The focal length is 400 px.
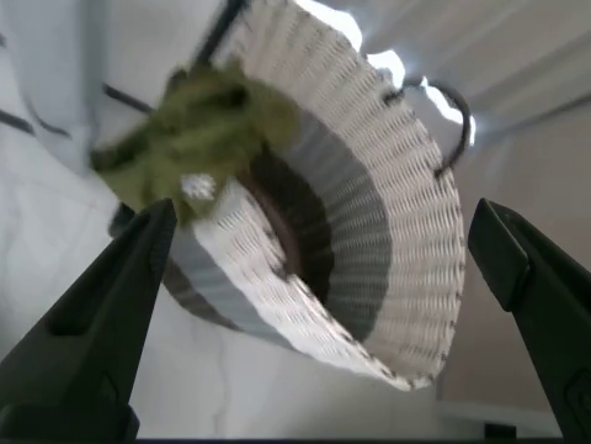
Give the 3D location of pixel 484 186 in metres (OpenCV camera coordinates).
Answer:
(0.602, -0.113, 1.265)

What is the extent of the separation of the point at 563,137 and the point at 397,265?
804 millimetres

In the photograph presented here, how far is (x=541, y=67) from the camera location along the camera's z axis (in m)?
1.13

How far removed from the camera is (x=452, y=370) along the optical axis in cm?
110.9

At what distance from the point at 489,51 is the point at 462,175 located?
1.297ft

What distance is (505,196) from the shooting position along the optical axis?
1197 millimetres

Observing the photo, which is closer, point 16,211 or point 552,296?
point 552,296

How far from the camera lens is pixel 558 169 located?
1.09 meters

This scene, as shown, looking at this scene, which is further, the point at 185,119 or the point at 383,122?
the point at 383,122

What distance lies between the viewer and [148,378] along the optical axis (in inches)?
28.24

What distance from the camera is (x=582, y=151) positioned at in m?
1.05

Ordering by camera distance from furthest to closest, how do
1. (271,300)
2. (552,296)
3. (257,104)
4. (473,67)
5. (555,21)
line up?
(473,67) > (555,21) > (271,300) > (257,104) > (552,296)

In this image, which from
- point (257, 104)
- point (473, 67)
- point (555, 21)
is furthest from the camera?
point (473, 67)

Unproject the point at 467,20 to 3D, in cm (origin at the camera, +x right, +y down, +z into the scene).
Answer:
(47.1, -55.3, 108.0)

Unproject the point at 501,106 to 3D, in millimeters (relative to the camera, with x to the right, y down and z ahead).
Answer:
(669, -375, 1282)

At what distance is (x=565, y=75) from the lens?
1.11m

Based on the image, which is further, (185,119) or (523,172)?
(523,172)

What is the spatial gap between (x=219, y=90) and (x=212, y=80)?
19 mm

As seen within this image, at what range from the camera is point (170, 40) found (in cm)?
91.8

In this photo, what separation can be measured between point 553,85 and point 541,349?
4.184ft

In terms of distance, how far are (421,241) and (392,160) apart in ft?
0.45

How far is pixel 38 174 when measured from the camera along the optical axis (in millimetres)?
703

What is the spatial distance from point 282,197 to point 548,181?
0.78 m
